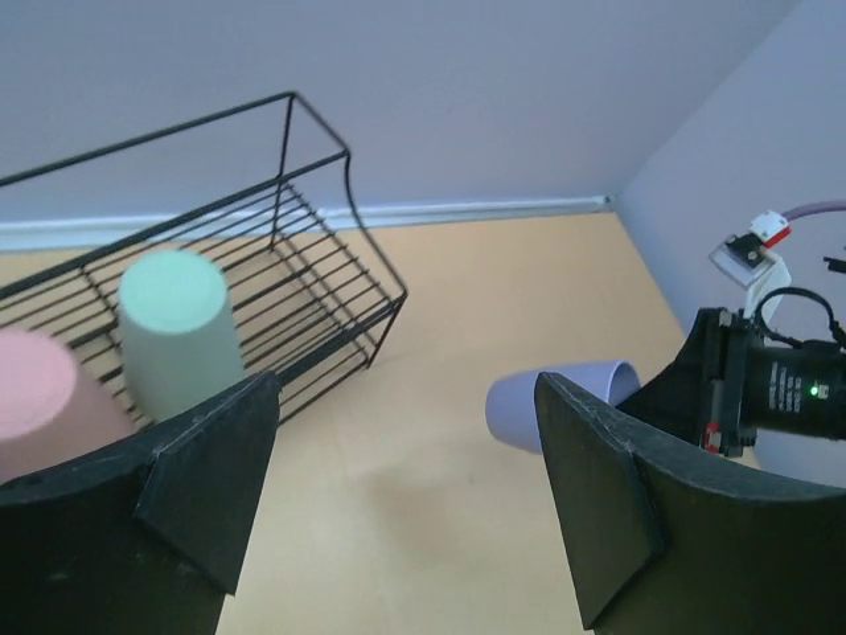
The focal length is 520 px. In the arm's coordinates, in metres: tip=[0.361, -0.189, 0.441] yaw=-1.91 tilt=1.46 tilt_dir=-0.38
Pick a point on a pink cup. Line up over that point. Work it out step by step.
Pink cup: at (60, 416)
Going straight down, the gripper lands at: (280, 566)
Gap right in the image ≈ -0.137 m
Gap up in the image ≈ 0.034 m
Image right, in the arm's axes = (cos(yaw), sin(yaw)) = (cos(-1.91), sin(-1.91)) = (-0.333, -0.943)
Image up, in the arm's axes = (-sin(yaw), cos(yaw)) = (0.943, -0.333)
Move = gap right * image right + gap up * image up = -0.137 * (-0.333, -0.943) + 0.034 * (0.943, -0.333) = (0.078, 0.118) m
Goal = tip + move = (0.361, -0.189) + (0.078, 0.118) = (0.439, -0.071) m
Length of the move = sqrt(0.078^2 + 0.118^2) = 0.141 m
Lined up to begin with (within 0.02 m)? 0.141 >= 0.02, so no
